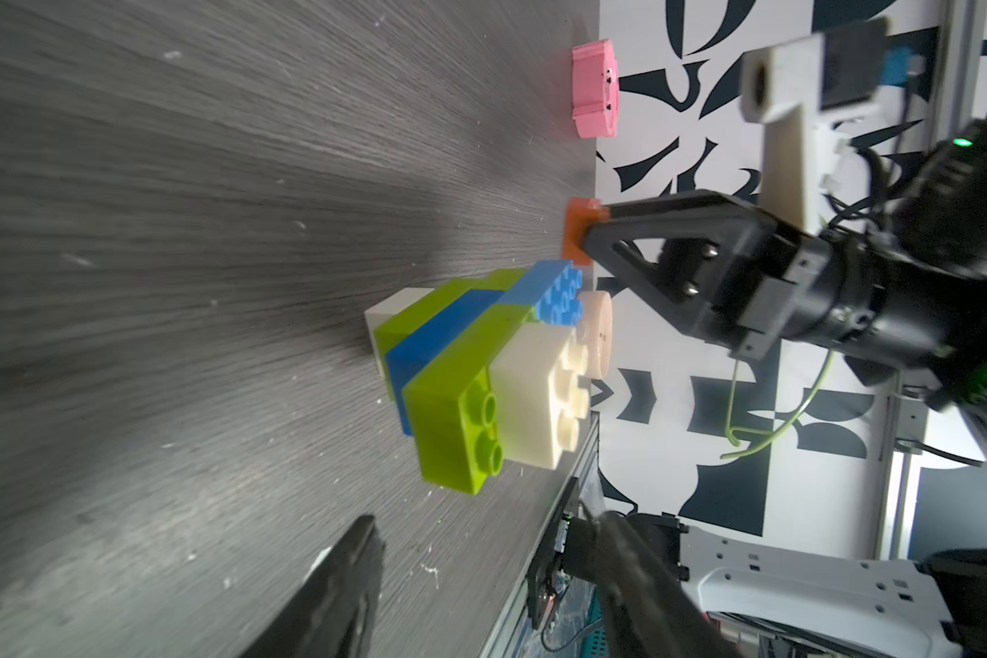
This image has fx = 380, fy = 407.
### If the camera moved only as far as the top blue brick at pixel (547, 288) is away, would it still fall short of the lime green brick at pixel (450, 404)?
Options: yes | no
no

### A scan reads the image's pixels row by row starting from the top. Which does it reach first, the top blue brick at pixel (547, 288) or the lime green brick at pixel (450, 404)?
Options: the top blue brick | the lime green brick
the top blue brick

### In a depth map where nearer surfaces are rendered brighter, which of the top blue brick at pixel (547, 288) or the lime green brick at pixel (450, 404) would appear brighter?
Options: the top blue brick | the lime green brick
the lime green brick

